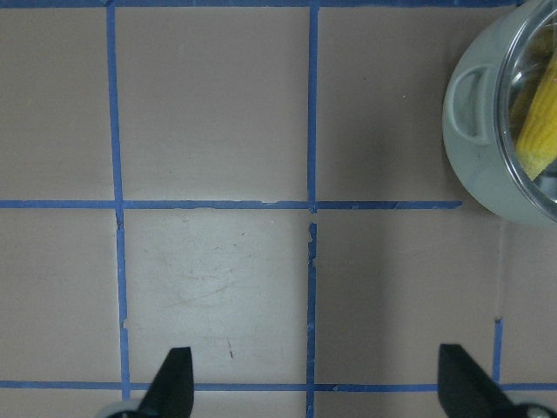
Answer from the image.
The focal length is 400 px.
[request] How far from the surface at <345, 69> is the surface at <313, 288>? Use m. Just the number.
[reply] 0.269
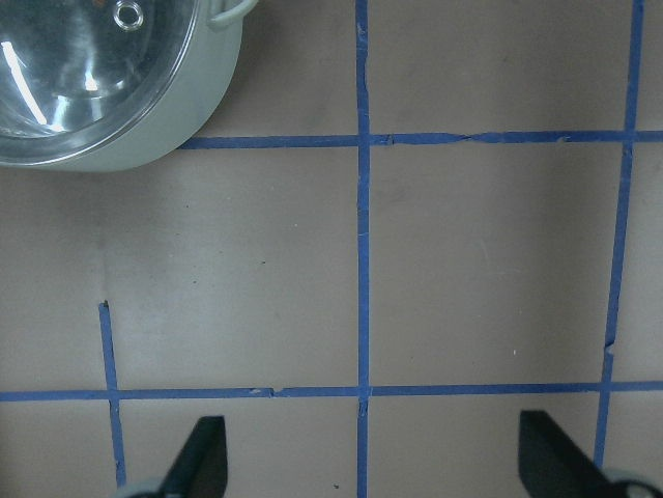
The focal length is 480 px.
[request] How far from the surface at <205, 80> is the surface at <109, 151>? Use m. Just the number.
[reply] 0.080
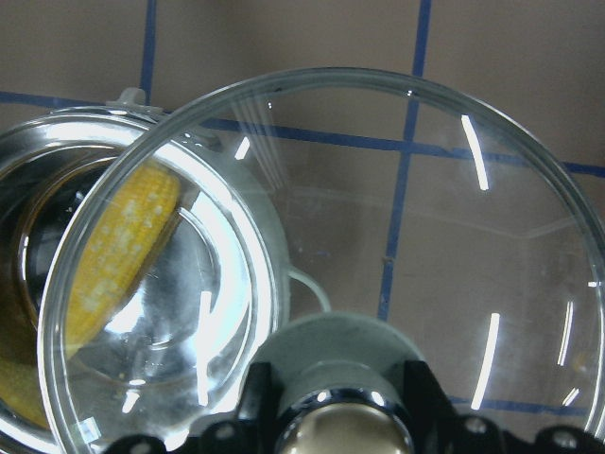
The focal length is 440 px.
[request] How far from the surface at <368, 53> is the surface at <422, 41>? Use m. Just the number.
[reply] 0.049
